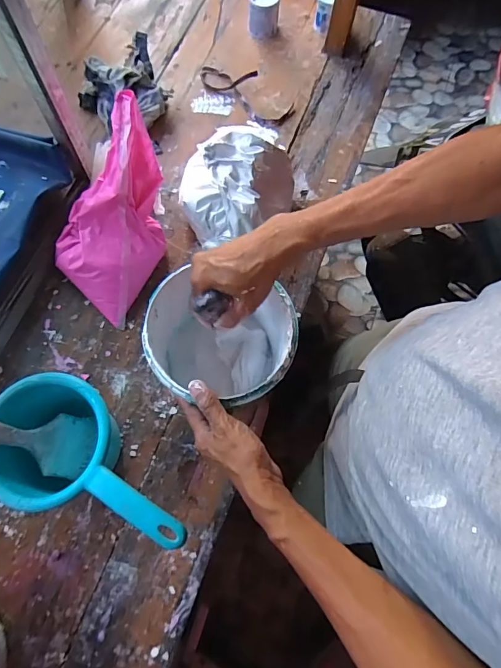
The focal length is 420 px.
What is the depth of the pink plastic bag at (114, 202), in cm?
62.2
